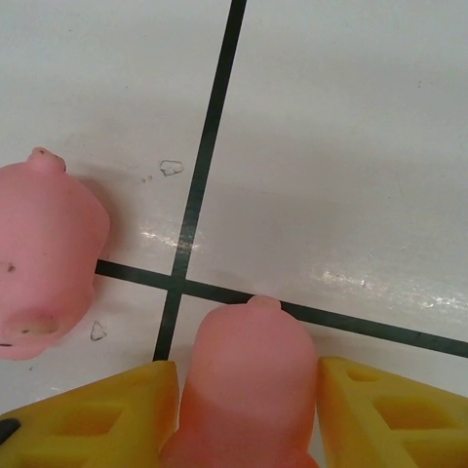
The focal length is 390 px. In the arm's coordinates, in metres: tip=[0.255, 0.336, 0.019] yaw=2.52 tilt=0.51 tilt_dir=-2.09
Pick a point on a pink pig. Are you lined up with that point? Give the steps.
Pink pig: at (246, 366)
Going straight down, the gripper lands at: (246, 380)
Gap right in the picture ≈ 0.001 m
Gap up in the picture ≈ 0.007 m
Picture right, in the arm's axes = (cos(yaw), sin(yaw)) = (cos(2.52), sin(2.52)) = (-0.813, 0.582)
Picture up, in the arm's axes = (-sin(yaw), cos(yaw)) = (-0.582, -0.813)
Move = gap right · picture right + gap up · picture up = 0.001 · (-0.813, 0.582) + 0.007 · (-0.582, -0.813) = (-0.005, -0.005) m
Goal = tip + move = (0.255, 0.336) + (-0.005, -0.005) = (0.250, 0.331) m
Distance to move = √((-0.005)² + (-0.005)²) = 0.007 m
Lined up (within 0.02 m)? 0.007 < 0.02, so yes
